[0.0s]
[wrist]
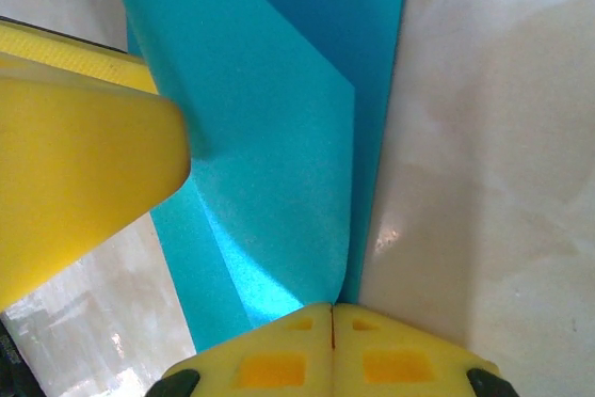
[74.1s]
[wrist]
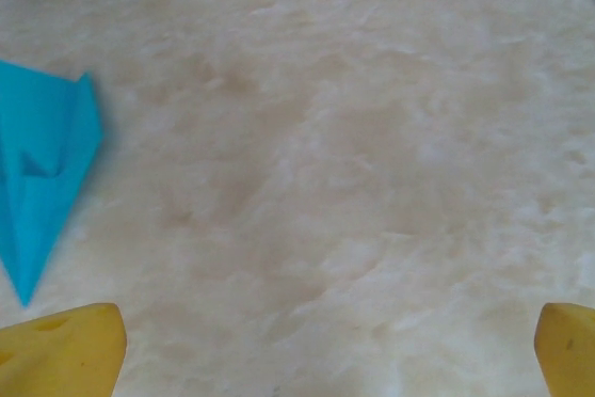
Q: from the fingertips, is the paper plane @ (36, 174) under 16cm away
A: No.
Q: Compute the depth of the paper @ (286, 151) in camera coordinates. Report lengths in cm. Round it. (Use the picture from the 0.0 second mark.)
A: About 9cm.
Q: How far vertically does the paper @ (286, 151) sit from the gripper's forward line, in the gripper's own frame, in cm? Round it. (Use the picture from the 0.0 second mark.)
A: Up by 4cm.
